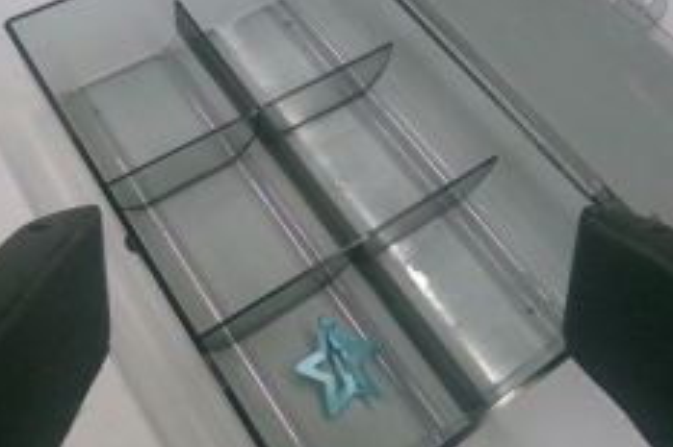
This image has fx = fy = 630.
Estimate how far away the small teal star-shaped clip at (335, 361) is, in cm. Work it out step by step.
True span: about 2.4 cm
Endpoints: (317, 336), (362, 396)
Span in the image = sqrt((362 - 317)^2 + (396 - 336)^2) = 75 px
Depth = focal length * true span / span in the image = 630 * 2.4 / 75 = 20.2 cm
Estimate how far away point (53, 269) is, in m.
0.079
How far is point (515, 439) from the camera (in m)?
0.198
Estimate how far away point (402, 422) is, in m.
0.197
